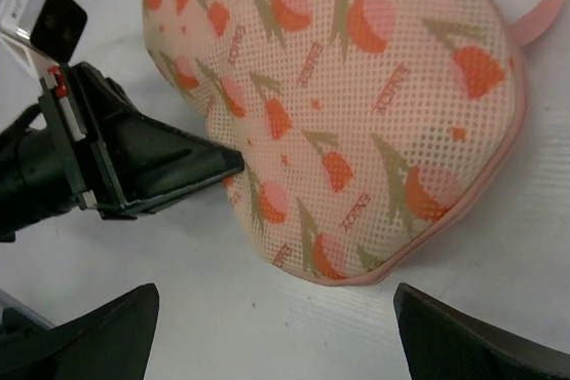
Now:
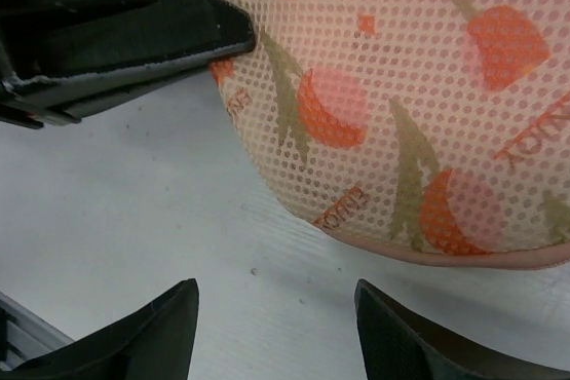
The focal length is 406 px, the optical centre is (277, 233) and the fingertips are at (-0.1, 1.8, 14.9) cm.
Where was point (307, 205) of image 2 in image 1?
[267, 255]
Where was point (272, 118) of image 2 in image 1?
[249, 208]
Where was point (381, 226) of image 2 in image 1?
[299, 265]
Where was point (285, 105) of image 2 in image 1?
[254, 201]
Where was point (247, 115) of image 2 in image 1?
[238, 206]
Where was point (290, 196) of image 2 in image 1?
[259, 251]
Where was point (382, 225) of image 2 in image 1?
[300, 264]
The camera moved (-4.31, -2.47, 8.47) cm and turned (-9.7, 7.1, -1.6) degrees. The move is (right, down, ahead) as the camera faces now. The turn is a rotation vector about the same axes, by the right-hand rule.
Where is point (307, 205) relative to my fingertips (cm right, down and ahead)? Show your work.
Same point in image 1: (267, 255)
Lens distortion: small
Corrected for the turn = (267, 255) rotated by (9.7, -7.1, 1.6) degrees = (216, 185)
Shift in x = 216 - 307 = -91 px
Pixels from centre = 216 - 277 = -61 px
Depth = (focal length × move right - pixels from centre × move ahead) / shift = (406 × (-4.31) - (-61) × 8.47) / (-91) = (-1749.86 - (-516.67)) / (-91) = -1233.19 / (-91) = 13.6 cm
Right of the camera = (x - centre x) × depth / focal length = (307 - 277) × 13.6 / 406 = 1.0 cm
Down from the camera = (y - centre y) × depth / focal length = (205 - 233) × 13.6 / 406 = -0.9 cm
Offset = (right, down, depth) - fingertips = (1.0, -0.9, 13.6) - (-0.1, 1.8, 14.9) = (1.1, -2.7, -1.3) cm
Between the fingers? no
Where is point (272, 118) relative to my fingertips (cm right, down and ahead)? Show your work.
Same point in image 1: (249, 208)
Lens distortion: small
Corrected for the turn = (249, 208) rotated by (9.7, -7.1, 1.6) degrees = (198, 135)
Shift in x = 198 - 272 = -74 px
Pixels from centre = 198 - 277 = -79 px
Depth = (focal length × move right - pixels from centre × move ahead) / shift = (406 × (-4.31) - (-79) × 8.47) / (-74) = (-1749.86 - (-669.13)) / (-74) = -1080.73 / (-74) = 14.6 cm
Right of the camera = (x - centre x) × depth / focal length = (272 - 277) × 14.6 / 406 = -0.2 cm
Down from the camera = (y - centre y) × depth / focal length = (118 - 233) × 14.6 / 406 = -4.1 cm
Offset = (right, down, depth) - fingertips = (-0.2, -4.1, 14.6) - (-0.1, 1.8, 14.9) = (-0.1, -5.9, -0.3) cm
Between the fingers? no
